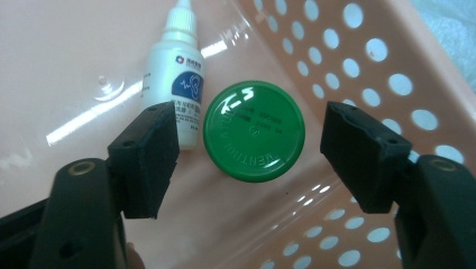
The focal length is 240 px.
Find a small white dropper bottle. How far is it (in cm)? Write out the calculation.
Pixel: (177, 70)
Opposite edges: (146, 70), (204, 77)
Apparent size = sqrt((204 - 146)^2 + (77 - 70)^2) = 58 px
Actual size ≈ 2.9 cm
Distance = focal length * actual size / apparent size = 240 * 2.9 / 58 = 12.0 cm
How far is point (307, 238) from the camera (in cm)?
12.3
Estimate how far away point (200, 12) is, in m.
0.153
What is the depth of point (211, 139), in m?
0.093
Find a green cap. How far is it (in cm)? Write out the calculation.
Pixel: (254, 131)
Opposite edges: (203, 131), (304, 131)
Apparent size = 304 - 203 = 101 px
Actual size ≈ 3.9 cm
Distance = focal length * actual size / apparent size = 240 * 3.9 / 101 = 9.3 cm
